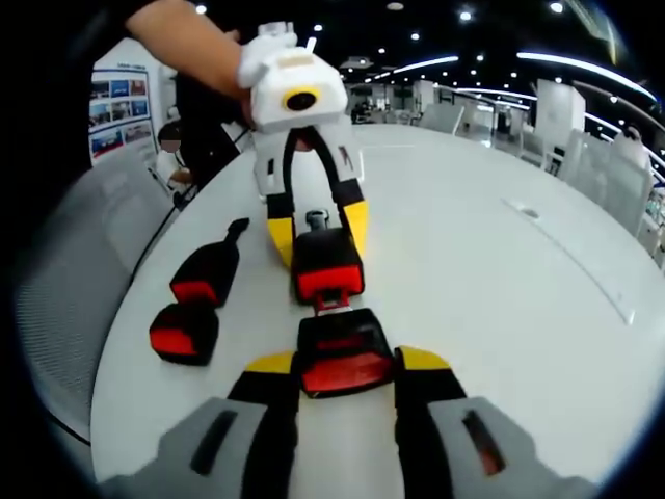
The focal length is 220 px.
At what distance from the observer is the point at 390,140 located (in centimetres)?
75.9

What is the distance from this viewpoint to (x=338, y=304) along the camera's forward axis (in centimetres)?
15.2

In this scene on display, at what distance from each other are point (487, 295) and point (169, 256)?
0.370m

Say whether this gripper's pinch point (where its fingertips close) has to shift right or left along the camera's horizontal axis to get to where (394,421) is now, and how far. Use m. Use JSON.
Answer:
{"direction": "right", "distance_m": 0.026}

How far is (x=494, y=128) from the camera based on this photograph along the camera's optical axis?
159.68 inches

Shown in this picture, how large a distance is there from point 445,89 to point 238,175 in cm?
663.3

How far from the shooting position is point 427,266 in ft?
0.624

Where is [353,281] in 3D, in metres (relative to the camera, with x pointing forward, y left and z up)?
(0.157, -0.010, -0.019)

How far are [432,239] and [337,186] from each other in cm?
11.8

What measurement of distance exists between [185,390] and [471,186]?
0.492 metres

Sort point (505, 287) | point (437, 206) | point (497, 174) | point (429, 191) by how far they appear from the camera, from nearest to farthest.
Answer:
point (505, 287) → point (437, 206) → point (429, 191) → point (497, 174)

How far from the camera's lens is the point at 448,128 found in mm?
1101

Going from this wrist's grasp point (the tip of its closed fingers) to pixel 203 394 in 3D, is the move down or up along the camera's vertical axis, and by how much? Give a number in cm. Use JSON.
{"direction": "down", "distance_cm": 3.2}

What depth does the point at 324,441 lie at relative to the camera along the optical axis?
3.37 inches

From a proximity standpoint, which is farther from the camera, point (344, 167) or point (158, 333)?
point (344, 167)

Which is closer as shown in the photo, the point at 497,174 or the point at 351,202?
the point at 351,202

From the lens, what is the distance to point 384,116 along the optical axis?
4.565 metres

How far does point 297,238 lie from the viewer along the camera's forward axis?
0.632ft

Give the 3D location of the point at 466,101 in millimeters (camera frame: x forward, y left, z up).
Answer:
(4203, -3482, 4230)

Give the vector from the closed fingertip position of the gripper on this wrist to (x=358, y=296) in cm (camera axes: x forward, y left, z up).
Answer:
(4.4, -1.1, 2.9)

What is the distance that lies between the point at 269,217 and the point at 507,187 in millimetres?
474

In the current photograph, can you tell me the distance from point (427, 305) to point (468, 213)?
186 millimetres

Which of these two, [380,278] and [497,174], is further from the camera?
[497,174]

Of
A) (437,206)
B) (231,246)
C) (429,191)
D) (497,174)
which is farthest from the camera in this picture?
(497,174)

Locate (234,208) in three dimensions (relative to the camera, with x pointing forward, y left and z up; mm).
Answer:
(332, 176, 77)

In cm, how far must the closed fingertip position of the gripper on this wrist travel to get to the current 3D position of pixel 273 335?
5.4

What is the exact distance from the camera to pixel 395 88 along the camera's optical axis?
481.7cm
